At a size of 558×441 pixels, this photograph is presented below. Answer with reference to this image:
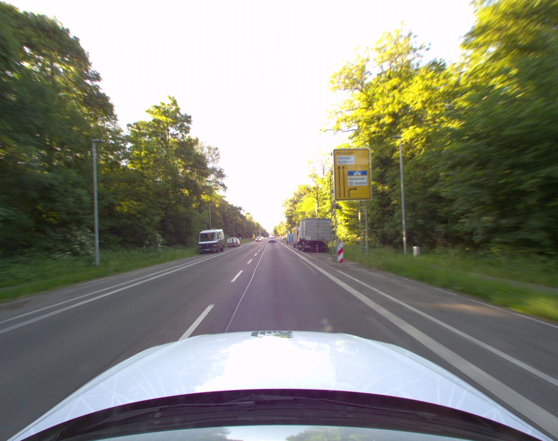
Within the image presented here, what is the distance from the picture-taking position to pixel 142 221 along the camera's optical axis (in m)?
22.7

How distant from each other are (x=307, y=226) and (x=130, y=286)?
1684cm

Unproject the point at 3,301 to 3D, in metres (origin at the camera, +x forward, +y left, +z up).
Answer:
(7.10, 8.26, -2.40)

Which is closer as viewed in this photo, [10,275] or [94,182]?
[10,275]

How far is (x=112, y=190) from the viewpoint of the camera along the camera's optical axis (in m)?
22.0

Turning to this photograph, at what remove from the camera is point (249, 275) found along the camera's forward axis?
9663 mm

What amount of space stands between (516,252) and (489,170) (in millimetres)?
3743

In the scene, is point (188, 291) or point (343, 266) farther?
point (343, 266)

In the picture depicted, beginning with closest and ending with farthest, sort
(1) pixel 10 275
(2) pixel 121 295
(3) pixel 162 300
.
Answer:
(3) pixel 162 300
(2) pixel 121 295
(1) pixel 10 275

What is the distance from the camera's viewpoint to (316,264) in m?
13.7

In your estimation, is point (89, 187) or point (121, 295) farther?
point (89, 187)

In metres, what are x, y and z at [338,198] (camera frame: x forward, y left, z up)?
(14.43, -3.26, 1.18)

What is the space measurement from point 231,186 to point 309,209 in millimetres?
21664

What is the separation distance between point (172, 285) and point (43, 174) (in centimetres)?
1293

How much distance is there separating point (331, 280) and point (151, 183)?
79.2 ft

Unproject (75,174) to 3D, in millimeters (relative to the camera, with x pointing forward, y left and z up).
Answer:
(16288, 13412, 2955)

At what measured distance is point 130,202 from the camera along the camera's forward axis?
23.0 meters

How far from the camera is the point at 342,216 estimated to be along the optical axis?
36552mm

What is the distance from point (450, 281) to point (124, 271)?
585 inches

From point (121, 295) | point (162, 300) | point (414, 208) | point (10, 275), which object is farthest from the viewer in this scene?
point (414, 208)

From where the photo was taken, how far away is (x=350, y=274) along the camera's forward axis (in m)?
10.1

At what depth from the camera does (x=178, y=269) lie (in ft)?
42.0

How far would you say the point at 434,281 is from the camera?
27.7ft
